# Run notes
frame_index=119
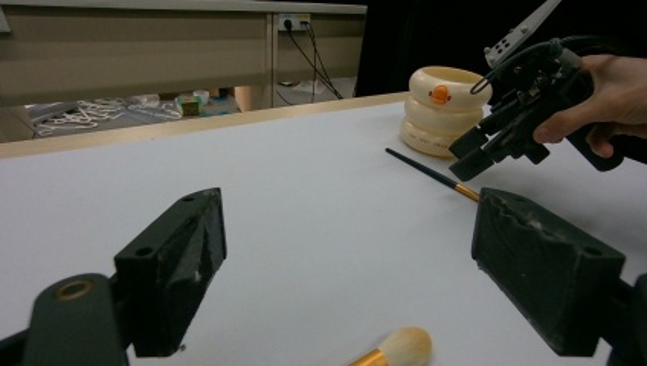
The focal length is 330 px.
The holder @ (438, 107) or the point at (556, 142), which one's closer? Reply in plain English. The point at (556, 142) is nearer.
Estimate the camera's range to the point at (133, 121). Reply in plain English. Depth: 2058 millimeters.
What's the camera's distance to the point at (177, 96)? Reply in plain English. Roughly 2306 millimeters.
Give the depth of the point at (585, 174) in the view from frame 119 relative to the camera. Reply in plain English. 435 millimeters from the camera.
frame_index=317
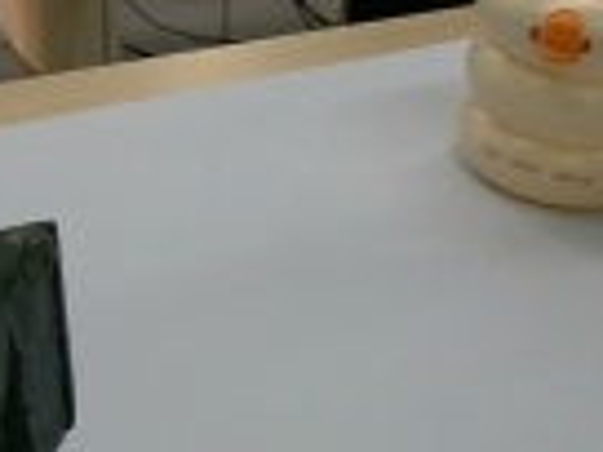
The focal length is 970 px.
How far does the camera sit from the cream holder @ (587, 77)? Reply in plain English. The camera is 409 millimeters from the cream holder @ (587, 77).
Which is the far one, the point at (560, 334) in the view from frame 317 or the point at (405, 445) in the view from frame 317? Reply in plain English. The point at (560, 334) in the view from frame 317 is further.
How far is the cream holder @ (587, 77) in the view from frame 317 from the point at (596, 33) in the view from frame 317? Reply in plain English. Around 21 millimeters, point to point.
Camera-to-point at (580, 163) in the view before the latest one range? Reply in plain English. Looks like 459 millimeters.
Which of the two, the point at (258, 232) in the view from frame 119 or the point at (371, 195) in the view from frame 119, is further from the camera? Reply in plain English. The point at (371, 195) in the view from frame 119, I'd say.
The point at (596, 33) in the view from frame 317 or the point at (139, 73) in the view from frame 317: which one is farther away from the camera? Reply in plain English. Looks like the point at (139, 73) in the view from frame 317.
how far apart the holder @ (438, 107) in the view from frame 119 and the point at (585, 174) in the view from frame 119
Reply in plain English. It's about 222 millimeters.
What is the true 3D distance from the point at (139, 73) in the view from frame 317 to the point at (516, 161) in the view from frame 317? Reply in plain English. Looks like 267 millimeters.
